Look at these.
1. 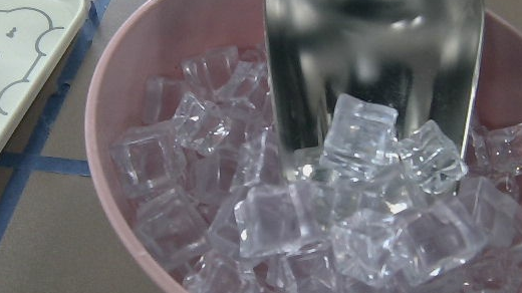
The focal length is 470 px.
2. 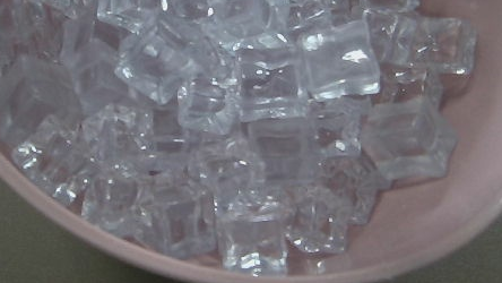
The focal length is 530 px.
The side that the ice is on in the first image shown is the left.
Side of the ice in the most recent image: right.
